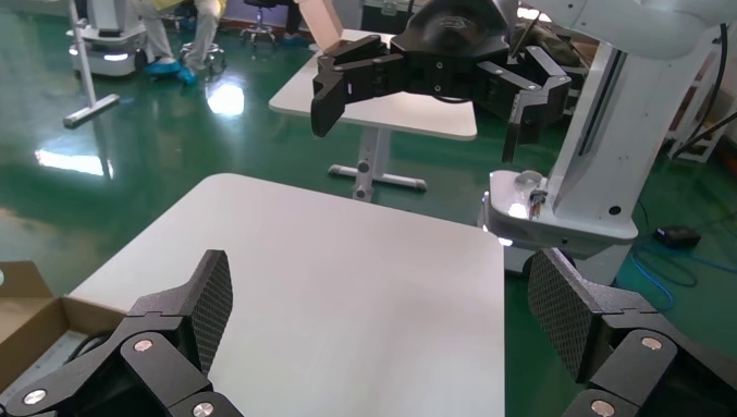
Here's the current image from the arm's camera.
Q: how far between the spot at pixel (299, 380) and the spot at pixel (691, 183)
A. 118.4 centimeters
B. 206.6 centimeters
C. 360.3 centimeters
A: C
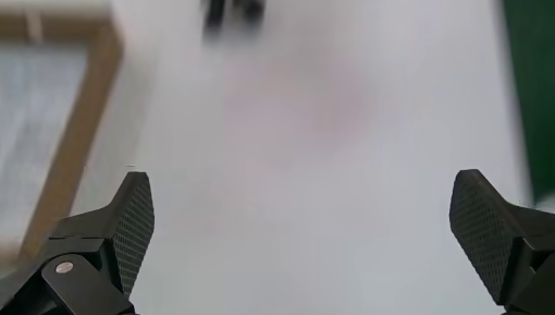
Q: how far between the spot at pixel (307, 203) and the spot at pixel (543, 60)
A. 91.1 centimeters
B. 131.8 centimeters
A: B
